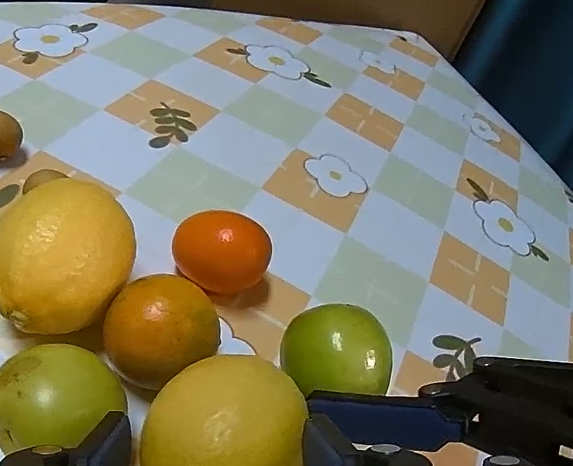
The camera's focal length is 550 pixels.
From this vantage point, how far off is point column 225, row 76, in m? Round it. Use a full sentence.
The distance between the lens and point column 225, row 76 is 0.39m.

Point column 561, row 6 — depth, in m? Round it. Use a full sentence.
The estimated depth of point column 561, row 6 from the camera is 0.56m.

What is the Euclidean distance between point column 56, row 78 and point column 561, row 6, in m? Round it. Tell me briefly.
Straight-line distance, point column 56, row 78 to point column 561, row 6: 0.56m.

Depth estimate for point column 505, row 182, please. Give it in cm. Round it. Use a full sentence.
From the viewpoint of this photo, point column 505, row 182 is 43cm away.

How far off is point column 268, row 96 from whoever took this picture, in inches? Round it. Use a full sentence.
From where the picture was taken, point column 268, row 96 is about 15in away.

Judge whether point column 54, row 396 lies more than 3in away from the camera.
yes

